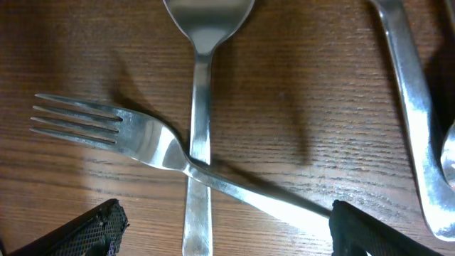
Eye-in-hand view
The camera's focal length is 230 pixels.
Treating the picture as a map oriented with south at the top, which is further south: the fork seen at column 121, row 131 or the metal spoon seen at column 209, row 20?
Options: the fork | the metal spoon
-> the metal spoon
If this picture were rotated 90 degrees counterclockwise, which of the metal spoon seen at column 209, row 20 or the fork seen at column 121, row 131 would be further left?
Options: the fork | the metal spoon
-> the metal spoon
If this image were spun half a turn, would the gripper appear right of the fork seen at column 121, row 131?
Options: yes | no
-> no
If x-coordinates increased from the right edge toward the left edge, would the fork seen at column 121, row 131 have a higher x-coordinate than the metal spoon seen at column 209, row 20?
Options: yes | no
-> yes
